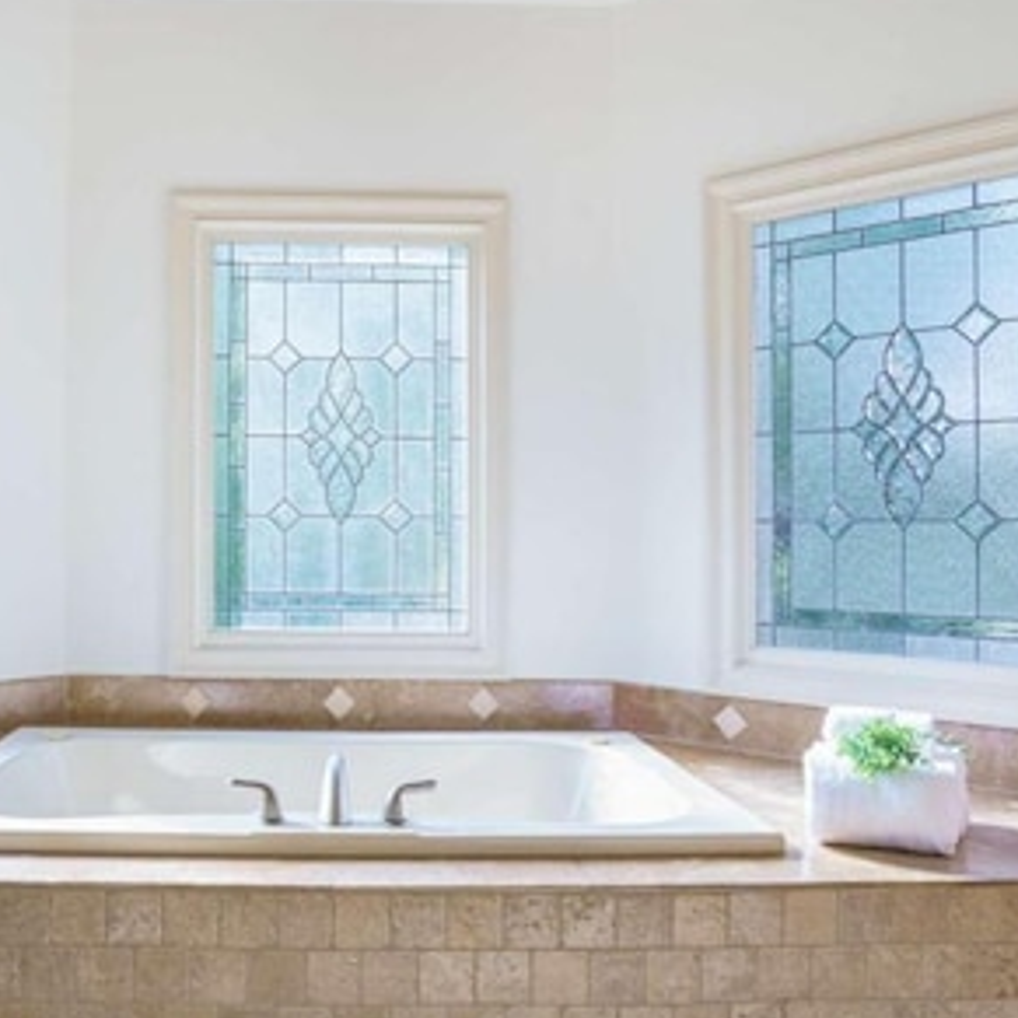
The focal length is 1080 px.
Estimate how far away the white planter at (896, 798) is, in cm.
208.0
